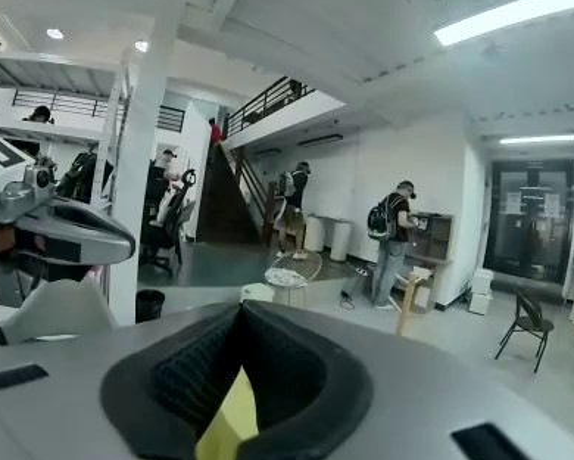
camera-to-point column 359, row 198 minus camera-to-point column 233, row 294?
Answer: approximately 1.9 metres
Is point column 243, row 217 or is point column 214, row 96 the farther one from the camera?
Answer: point column 214, row 96
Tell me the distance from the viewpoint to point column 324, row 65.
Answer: approximately 2.1 metres
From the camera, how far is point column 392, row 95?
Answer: approximately 2.6 metres
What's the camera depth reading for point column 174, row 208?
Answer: approximately 2.0 metres
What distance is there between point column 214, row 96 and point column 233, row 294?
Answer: approximately 6.9 metres
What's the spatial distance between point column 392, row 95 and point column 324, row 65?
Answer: approximately 1.1 metres
